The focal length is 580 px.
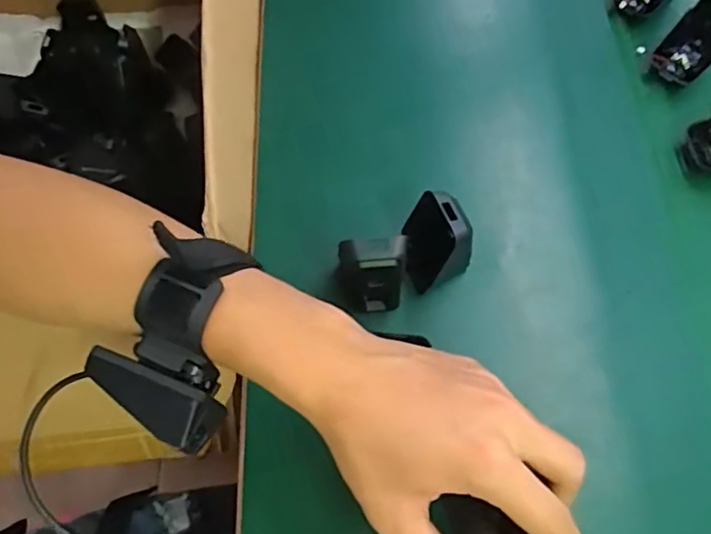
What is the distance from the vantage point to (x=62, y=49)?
0.744 m

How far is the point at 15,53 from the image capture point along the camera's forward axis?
2.661 feet

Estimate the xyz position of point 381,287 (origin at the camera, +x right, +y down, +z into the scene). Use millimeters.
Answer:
(17, 13, 363)

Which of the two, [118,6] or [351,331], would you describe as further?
[118,6]

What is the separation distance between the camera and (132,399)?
28.4 cm

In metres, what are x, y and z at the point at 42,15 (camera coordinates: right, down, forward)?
(-0.424, -0.340, 0.810)

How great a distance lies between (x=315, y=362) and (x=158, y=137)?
0.526 m

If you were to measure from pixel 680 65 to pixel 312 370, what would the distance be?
425mm

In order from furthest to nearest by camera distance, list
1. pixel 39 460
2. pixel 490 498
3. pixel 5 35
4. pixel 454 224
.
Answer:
pixel 5 35
pixel 39 460
pixel 454 224
pixel 490 498

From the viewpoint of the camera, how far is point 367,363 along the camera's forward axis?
0.259 meters

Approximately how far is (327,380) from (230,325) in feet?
0.165

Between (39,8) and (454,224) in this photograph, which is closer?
(454,224)

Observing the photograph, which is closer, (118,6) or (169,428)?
(169,428)

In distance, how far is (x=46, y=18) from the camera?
80.3cm

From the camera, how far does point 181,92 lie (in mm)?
765

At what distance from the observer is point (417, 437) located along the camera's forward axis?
0.236m

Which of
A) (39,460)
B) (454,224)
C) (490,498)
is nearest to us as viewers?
(490,498)

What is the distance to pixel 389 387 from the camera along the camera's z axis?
0.249 metres

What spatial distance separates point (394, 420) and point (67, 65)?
695 mm

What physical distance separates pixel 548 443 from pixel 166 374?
0.181 m

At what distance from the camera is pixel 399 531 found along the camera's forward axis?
0.810 ft

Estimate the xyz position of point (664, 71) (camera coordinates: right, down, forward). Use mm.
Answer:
(256, -161, 475)

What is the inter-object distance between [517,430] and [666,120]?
0.343 meters
